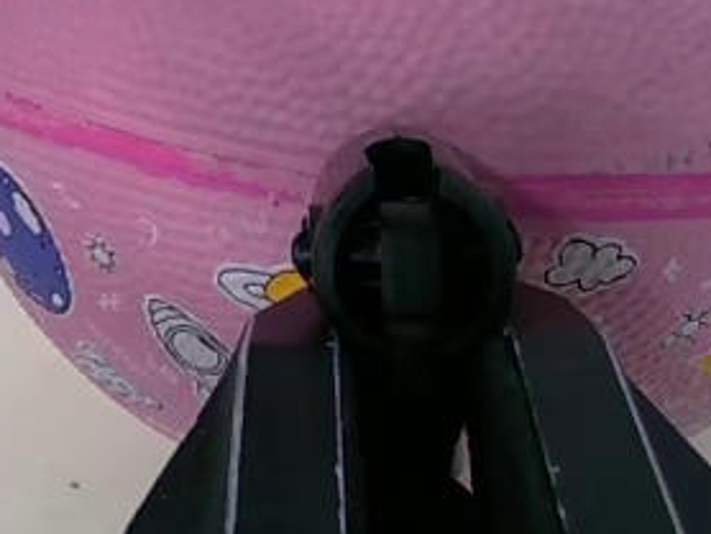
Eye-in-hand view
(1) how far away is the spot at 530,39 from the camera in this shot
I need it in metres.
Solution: Close to 0.095 metres.
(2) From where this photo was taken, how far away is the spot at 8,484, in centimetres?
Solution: It's 22.1 centimetres away.
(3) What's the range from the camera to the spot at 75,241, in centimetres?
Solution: Depth: 12.1 centimetres.
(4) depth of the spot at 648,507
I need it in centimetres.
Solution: The depth is 6.5 centimetres.
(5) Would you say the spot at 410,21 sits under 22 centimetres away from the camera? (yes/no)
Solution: yes
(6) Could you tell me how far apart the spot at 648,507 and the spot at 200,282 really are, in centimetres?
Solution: About 6.2 centimetres.
